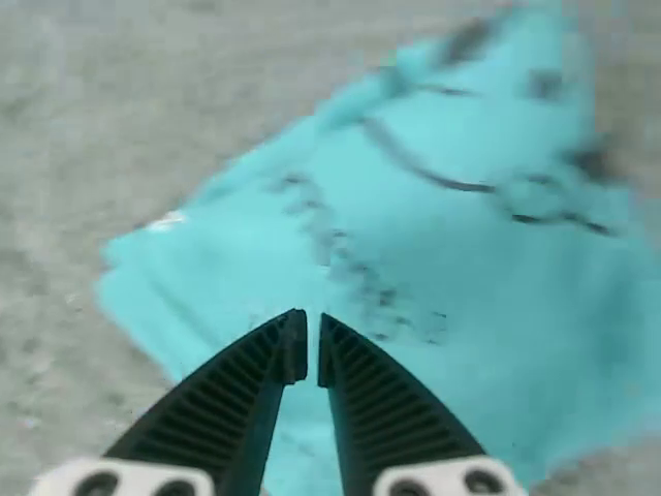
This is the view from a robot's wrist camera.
Comparing the spot at pixel column 73, row 95 and the spot at pixel column 452, row 462, the smaller distance from the camera belongs to the spot at pixel column 452, row 462.
From where the picture was taken, the spot at pixel column 467, row 166 is about 16.1 cm away.
The spot at pixel column 45, row 405 lies at roughly 18.4 cm from the camera.
